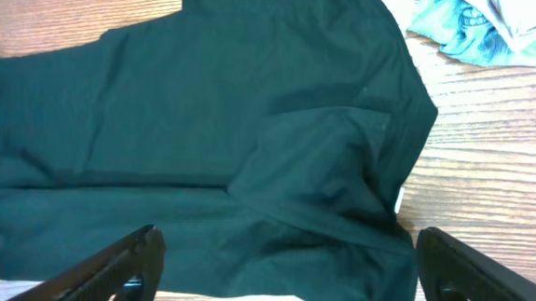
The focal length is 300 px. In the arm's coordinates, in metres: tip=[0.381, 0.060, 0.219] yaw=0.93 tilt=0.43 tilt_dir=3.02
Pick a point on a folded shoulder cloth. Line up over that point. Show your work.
Folded shoulder cloth: pixel (319, 171)
Spot straight below the gripper: (337, 157)
Error right in the image ≈ -0.018 m
Error up in the image ≈ -0.015 m
Image right, in the arm's axes = (cos(yaw), sin(yaw)) = (cos(0.93), sin(0.93)) = (0.598, 0.802)
Image up, in the arm's axes = (-sin(yaw), cos(yaw)) = (-0.802, 0.598)
Move = error right * image right + error up * image up = -0.018 * (0.598, 0.802) + (-0.015) * (-0.802, 0.598) = (0.001, -0.023) m
Target = tip + move = (0.381, 0.060) + (0.001, -0.023) = (0.382, 0.037) m
Length of the move = sqrt(0.001^2 + (-0.023)^2) = 0.023 m
Already lined up (within 0.02 m)? 0.023 >= 0.02, so no
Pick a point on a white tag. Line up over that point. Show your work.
White tag: pixel (400, 198)
Spot straight below the gripper: (337, 157)
Error right in the image ≈ 0.061 m
Error up in the image ≈ -0.042 m
Image right, in the arm's axes = (cos(yaw), sin(yaw)) = (cos(0.93), sin(0.93)) = (0.598, 0.802)
Image up, in the arm's axes = (-sin(yaw), cos(yaw)) = (-0.802, 0.598)
Move = error right * image right + error up * image up = 0.061 * (0.598, 0.802) + (-0.042) * (-0.802, 0.598) = (0.070, 0.024) m
Target = tip + move = (0.381, 0.060) + (0.070, 0.024) = (0.451, 0.084) m
Length of the move = sqrt(0.070^2 + 0.024^2) = 0.074 m
Already lined up (within 0.02 m)? 0.074 >= 0.02, so no
